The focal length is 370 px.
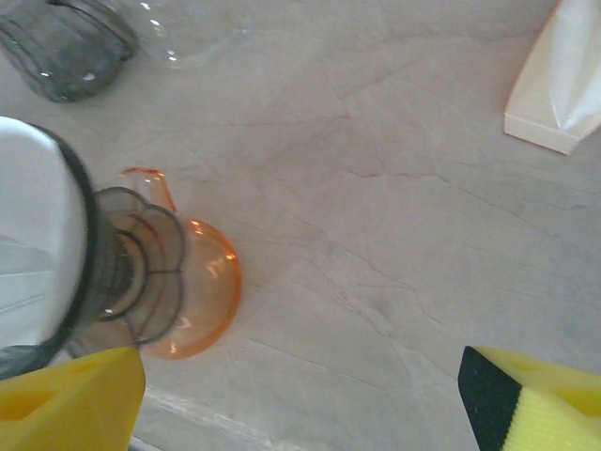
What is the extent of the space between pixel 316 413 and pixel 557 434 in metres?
0.213

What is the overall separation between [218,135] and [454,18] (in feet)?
0.708

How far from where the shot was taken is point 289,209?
0.286m

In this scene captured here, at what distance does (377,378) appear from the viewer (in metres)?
0.248

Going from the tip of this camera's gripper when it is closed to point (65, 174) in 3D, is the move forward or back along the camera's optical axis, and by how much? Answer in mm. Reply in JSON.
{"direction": "forward", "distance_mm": 31}

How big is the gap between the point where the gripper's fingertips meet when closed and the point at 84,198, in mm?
92

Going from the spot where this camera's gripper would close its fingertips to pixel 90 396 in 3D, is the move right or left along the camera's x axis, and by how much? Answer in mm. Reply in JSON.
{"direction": "left", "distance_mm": 42}

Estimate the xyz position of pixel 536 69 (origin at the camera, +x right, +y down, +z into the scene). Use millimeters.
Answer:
(153, -100, 232)

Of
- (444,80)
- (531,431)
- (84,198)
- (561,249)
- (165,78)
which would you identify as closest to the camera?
(531,431)

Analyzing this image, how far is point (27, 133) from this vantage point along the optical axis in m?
0.129

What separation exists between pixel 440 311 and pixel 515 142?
134mm

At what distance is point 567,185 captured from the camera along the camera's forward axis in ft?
0.827

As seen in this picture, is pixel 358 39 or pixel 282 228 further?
pixel 358 39

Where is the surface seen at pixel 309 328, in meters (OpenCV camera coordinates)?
(0.010, 0.072, 0.263)

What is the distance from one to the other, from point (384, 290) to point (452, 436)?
3.91 inches

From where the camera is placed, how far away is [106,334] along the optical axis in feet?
0.634

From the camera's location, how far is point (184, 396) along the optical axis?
0.269 metres

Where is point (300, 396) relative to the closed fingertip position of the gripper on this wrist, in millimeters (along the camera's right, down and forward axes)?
(2, 83, 161)

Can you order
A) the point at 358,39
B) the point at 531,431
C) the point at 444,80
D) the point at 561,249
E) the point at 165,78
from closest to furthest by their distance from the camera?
the point at 531,431 → the point at 561,249 → the point at 444,80 → the point at 358,39 → the point at 165,78

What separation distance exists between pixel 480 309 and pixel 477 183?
0.291 feet

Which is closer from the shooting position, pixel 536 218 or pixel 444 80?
pixel 536 218

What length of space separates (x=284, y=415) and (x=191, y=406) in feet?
0.227

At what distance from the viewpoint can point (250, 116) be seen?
0.311 metres

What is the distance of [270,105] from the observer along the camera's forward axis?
31.0cm

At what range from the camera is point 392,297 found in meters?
0.257

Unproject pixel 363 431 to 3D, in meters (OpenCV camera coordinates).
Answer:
(0.045, 0.135, 0.242)
